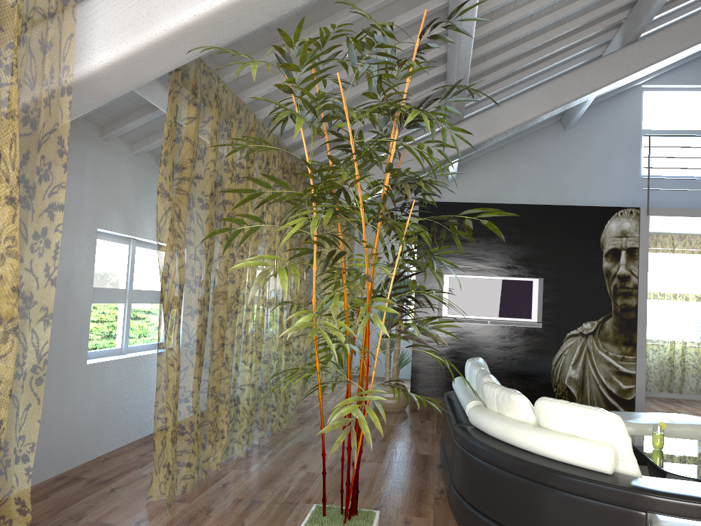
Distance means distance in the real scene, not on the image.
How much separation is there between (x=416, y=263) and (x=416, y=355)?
18.1ft

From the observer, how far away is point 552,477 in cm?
268

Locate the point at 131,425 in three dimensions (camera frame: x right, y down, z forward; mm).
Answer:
(-1718, 1277, 4769)

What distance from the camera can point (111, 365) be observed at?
4.44 m

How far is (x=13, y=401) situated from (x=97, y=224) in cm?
343

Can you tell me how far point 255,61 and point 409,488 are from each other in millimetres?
2849

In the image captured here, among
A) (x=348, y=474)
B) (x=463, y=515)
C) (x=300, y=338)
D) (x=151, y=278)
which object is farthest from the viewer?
(x=300, y=338)

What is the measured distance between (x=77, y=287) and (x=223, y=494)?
163 cm

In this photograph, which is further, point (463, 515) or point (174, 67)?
point (463, 515)

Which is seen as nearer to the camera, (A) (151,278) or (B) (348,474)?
(B) (348,474)

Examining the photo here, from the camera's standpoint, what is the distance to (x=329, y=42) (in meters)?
4.33

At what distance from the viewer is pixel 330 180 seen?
7.78 feet

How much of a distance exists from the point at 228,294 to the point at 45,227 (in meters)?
3.47

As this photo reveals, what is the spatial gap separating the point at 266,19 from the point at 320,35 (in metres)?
0.28

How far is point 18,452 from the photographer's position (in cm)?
616

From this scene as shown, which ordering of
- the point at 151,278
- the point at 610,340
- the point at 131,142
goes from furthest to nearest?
the point at 610,340, the point at 151,278, the point at 131,142

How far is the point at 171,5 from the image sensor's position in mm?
2459

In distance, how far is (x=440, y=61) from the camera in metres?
5.50

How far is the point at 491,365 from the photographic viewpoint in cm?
796

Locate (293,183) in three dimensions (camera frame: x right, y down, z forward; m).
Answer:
(-1.23, -1.72, 13.06)

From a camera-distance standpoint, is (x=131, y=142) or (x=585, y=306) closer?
(x=131, y=142)

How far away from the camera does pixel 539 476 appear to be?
8.97ft

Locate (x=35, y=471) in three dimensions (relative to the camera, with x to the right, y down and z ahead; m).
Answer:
(-1.89, 1.25, 3.63)
